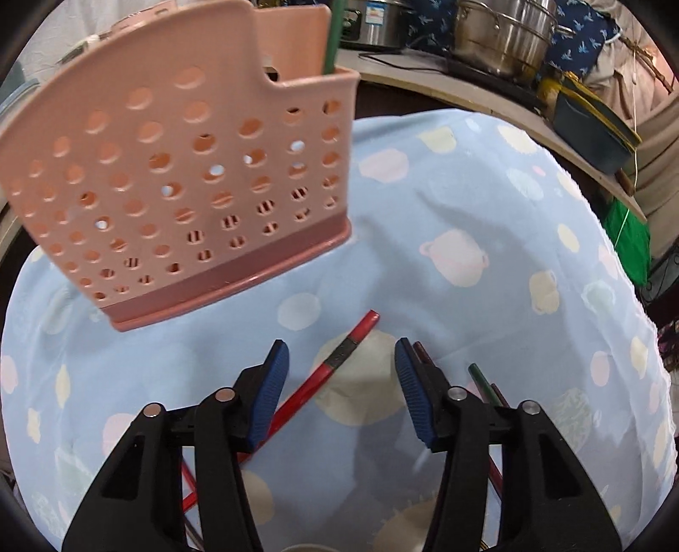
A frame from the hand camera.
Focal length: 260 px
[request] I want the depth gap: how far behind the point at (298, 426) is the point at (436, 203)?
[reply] The point at (436, 203) sits 7.7 centimetres further back.
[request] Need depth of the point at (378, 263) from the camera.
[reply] Depth: 16.2 centimetres.
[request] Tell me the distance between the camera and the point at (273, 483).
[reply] I'd say 9.6 centimetres.
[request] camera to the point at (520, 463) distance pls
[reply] I'd say 4.5 centimetres.
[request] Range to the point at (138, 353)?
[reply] About 12.3 centimetres from the camera.
